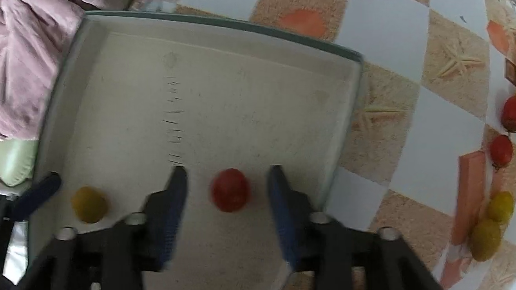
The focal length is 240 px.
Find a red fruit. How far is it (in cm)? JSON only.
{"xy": [229, 189], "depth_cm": 12.2}
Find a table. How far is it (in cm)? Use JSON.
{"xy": [382, 18], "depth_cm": 12.8}
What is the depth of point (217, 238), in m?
0.130
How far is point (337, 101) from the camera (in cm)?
12.6
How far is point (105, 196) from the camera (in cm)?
16.2
